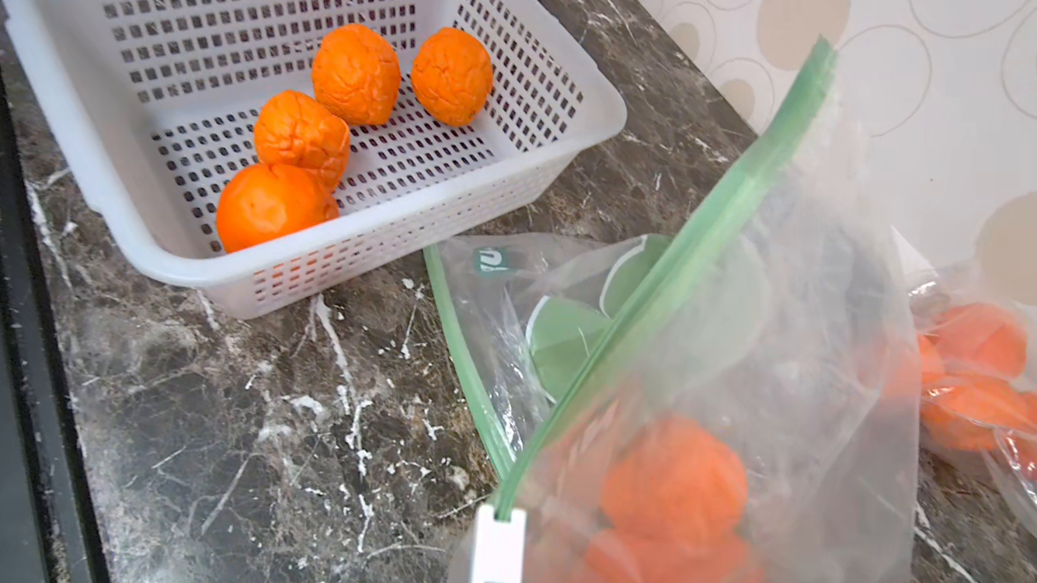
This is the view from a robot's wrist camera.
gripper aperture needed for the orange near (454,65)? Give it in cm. The estimated width of the orange near (454,65) is 6.7 cm.
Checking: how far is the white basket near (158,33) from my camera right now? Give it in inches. The z-distance from the camera to the white basket near (158,33) is 14.9 in.
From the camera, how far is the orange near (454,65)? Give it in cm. The orange near (454,65) appears at a camera distance of 44.0 cm.
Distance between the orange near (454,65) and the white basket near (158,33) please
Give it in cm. In the real scene, the orange near (454,65) and the white basket near (158,33) are separated by 21.9 cm, point to point.
